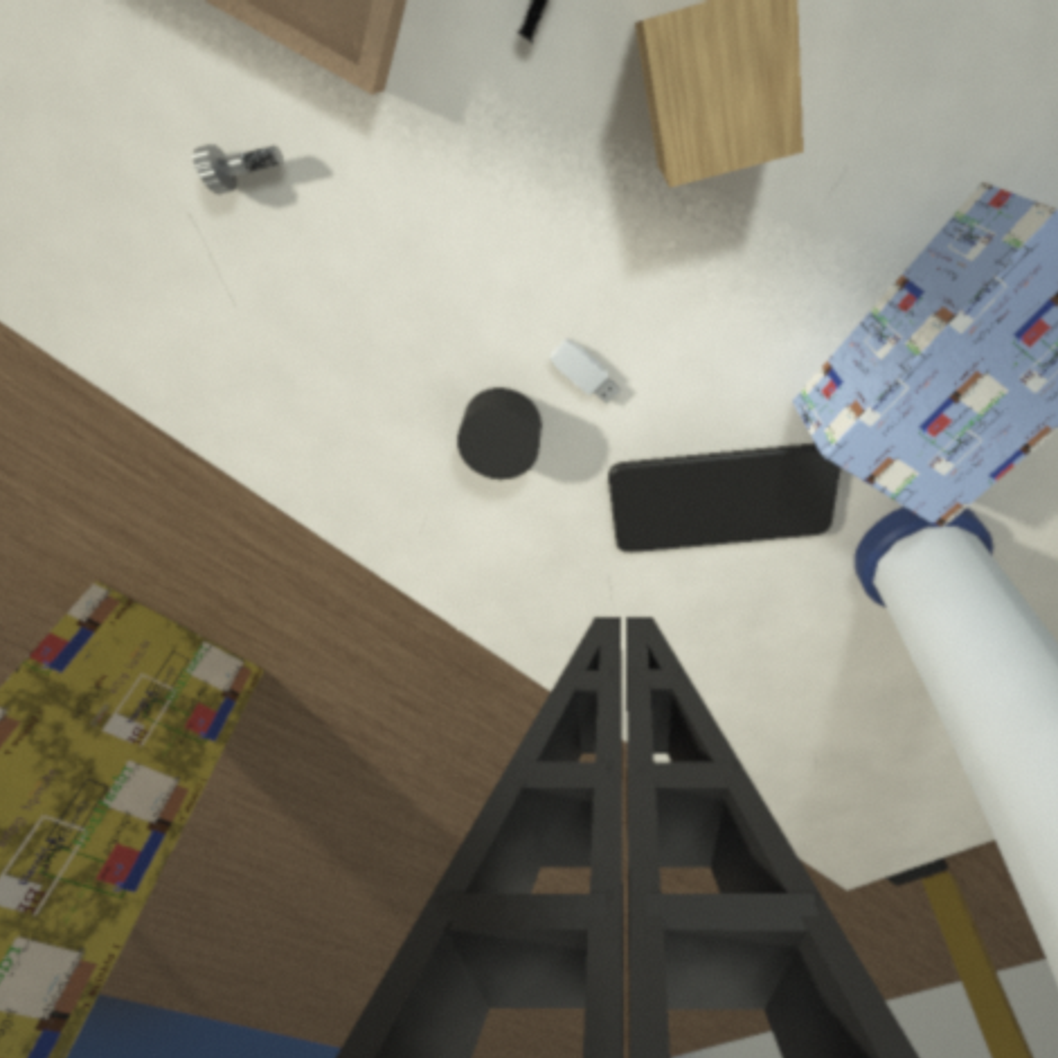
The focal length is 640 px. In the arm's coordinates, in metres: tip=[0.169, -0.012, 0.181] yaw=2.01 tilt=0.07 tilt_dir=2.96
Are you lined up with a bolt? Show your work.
Bolt: pixel (230, 165)
Where the gripper would land: (599, 234)
Gap right in the image ≈ -0.166 m
Gap up in the image ≈ 0.035 m
Image right, in the arm's axes = (cos(yaw), sin(yaw)) = (cos(2.01), sin(2.01)) = (-0.425, 0.905)
Image up, in the arm's axes = (-sin(yaw), cos(yaw)) = (-0.905, -0.425)
Move = gap right × image right + gap up × image up = -0.166 × (-0.425, 0.905) + 0.035 × (-0.905, -0.425) = (0.039, -0.165) m
Goal = tip + move = (0.169, -0.012) + (0.039, -0.165) = (0.208, -0.177) m
Distance to move = √(0.039² + (-0.165)²) = 0.170 m
Lined up (within 0.02 m)? 0.170 ≥ 0.02, so no
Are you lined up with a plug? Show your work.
Plug: pixel (584, 370)
Where the gripper would land: (599, 234)
Gap right in the image ≈ -0.011 m
Gap up in the image ≈ -0.069 m
Image right, in the arm's axes = (cos(yaw), sin(yaw)) = (cos(2.01), sin(2.01)) = (-0.425, 0.905)
Image up, in the arm's axes = (-sin(yaw), cos(yaw)) = (-0.905, -0.425)
Move = gap right × image right + gap up × image up = -0.011 × (-0.425, 0.905) + (-0.069) × (-0.905, -0.425) = (0.067, 0.019) m
Goal = tip + move = (0.169, -0.012) + (0.067, 0.019) = (0.236, 0.007) m
Distance to move = √(0.067² + 0.019²) = 0.070 m
Lined up (within 0.02 m)? 0.070 ≥ 0.02, so no
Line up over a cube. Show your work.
Cube: pixel (723, 86)
Where the gripper would land: (599, 234)
Gap right in the image ≈ 0.049 m
Gap up in the image ≈ 0.063 m
Image right, in the arm's axes = (cos(yaw), sin(yaw)) = (cos(2.01), sin(2.01)) = (-0.425, 0.905)
Image up, in the arm's axes = (-sin(yaw), cos(yaw)) = (-0.905, -0.425)
Move = gap right × image right + gap up × image up = 0.049 × (-0.425, 0.905) + 0.063 × (-0.905, -0.425) = (-0.078, 0.018) m
Goal = tip + move = (0.169, -0.012) + (-0.078, 0.018) = (0.091, 0.006) m
Distance to move = √((-0.078)² + 0.018²) = 0.080 m
Lined up to begin with (within 0.02 m)? 0.080 ≥ 0.02, so no
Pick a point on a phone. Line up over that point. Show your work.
Phone: pixel (723, 498)
Where the gripper would land: (599, 234)
Gap right in the image ≈ 0.077 m
Gap up in the image ≈ -0.160 m
Image right, in the arm's axes = (cos(yaw), sin(yaw)) = (cos(2.01), sin(2.01)) = (-0.425, 0.905)
Image up, in the arm's axes = (-sin(yaw), cos(yaw)) = (-0.905, -0.425)
Move = gap right × image right + gap up × image up = 0.077 × (-0.425, 0.905) + (-0.160) × (-0.905, -0.425) = (0.112, 0.138) m
Goal = tip + move = (0.169, -0.012) + (0.112, 0.138) = (0.281, 0.126) m
Distance to move = √(0.112² + 0.138²) = 0.178 m
Lined up to begin with (within 0.02 m)? 0.178 ≥ 0.02, so no
